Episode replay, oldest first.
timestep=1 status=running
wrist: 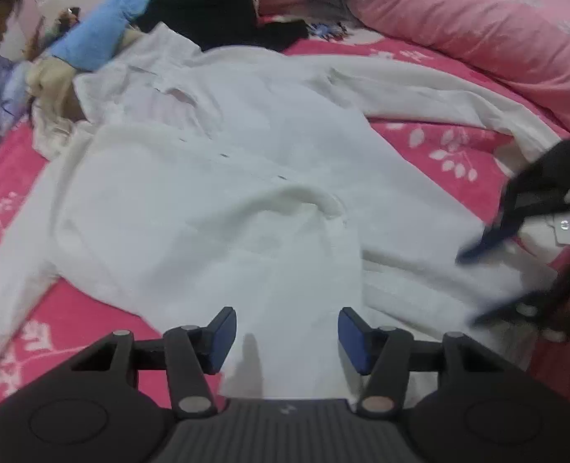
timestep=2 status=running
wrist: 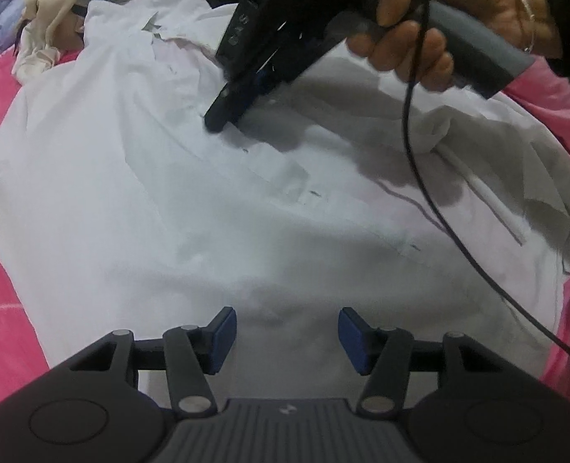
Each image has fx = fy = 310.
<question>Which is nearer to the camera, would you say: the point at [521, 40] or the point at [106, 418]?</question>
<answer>point at [106, 418]</answer>
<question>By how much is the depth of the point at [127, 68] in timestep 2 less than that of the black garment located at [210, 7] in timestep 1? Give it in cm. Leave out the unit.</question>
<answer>16.1</answer>
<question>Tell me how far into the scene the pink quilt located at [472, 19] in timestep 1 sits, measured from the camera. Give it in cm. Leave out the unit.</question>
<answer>34.1</answer>
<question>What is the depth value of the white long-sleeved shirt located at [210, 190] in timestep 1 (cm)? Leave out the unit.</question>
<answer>29.0</answer>
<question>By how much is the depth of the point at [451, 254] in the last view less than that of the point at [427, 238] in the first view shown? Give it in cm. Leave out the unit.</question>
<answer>5.9</answer>
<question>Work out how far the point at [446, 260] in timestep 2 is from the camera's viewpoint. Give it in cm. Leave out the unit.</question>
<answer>18.2</answer>
